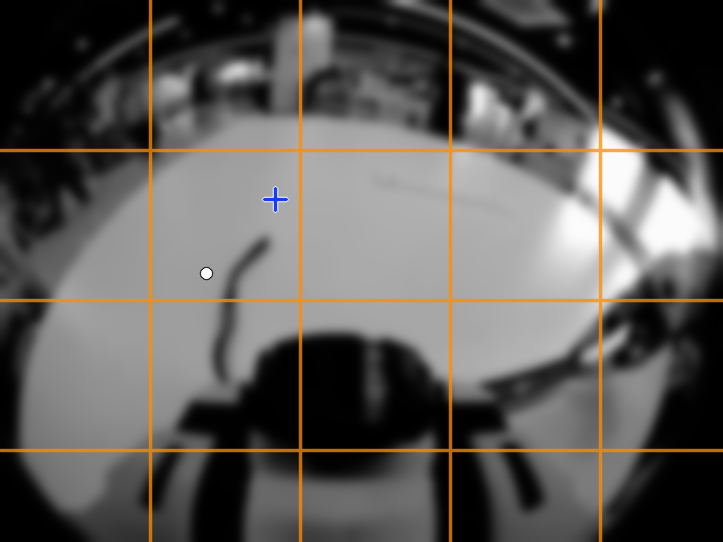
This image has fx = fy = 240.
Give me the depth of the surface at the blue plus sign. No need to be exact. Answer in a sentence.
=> It's 0.29 metres away.
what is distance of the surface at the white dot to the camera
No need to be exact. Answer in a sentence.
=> The camera is 0.19 metres from the surface at the white dot.
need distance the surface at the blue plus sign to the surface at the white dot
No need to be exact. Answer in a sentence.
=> The distance is about 0.14 metres.
